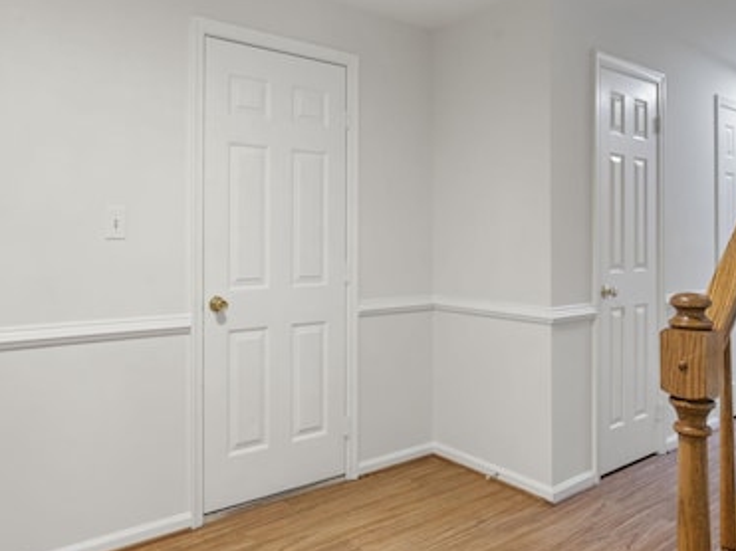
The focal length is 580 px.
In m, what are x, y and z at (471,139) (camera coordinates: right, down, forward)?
(0.55, -0.75, 3.22)

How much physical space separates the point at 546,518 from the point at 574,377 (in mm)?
685

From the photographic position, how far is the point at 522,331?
9.86 feet

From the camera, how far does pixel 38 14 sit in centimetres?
204

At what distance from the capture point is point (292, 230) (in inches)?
111

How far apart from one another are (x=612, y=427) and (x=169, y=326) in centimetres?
237

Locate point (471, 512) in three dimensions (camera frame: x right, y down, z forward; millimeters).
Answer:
(461, 1088, 2778)

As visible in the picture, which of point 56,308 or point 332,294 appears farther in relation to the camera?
point 332,294

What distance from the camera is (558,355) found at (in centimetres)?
293

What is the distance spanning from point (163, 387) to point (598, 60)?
2647 millimetres

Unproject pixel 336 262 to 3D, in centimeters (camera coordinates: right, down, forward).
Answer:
(-17, -7, 298)

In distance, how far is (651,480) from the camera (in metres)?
3.20

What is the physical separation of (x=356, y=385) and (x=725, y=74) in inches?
131

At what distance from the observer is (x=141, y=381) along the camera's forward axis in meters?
2.35

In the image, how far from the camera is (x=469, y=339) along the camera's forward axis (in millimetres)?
3284

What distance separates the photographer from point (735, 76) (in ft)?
14.0

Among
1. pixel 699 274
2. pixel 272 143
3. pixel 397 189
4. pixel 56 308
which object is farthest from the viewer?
pixel 699 274

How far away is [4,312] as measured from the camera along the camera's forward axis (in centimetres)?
201

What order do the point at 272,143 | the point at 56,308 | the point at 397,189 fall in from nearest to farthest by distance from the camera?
the point at 56,308 < the point at 272,143 < the point at 397,189

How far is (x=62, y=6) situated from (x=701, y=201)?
3.79m

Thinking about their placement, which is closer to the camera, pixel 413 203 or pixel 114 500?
pixel 114 500

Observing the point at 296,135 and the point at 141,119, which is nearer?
the point at 141,119

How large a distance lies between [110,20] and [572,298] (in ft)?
8.07
